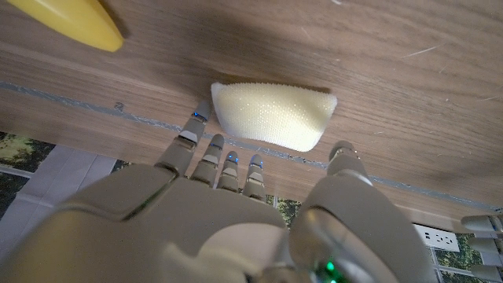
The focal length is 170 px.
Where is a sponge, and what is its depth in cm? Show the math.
Position in the image: (274, 114)
Edge pixels: (212, 102), (327, 124)
Span in pixels = √((327 - 212)² + (124 - 102)²) = 117 px
Actual span ≈ 10.5 cm
Depth = focal length · actual span / span in pixels = 170 · 10.5 / 117 = 15.3 cm
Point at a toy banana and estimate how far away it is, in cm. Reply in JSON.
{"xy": [67, 21], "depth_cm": 10.4}
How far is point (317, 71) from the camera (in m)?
0.136
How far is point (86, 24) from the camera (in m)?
0.109
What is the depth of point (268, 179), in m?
0.395
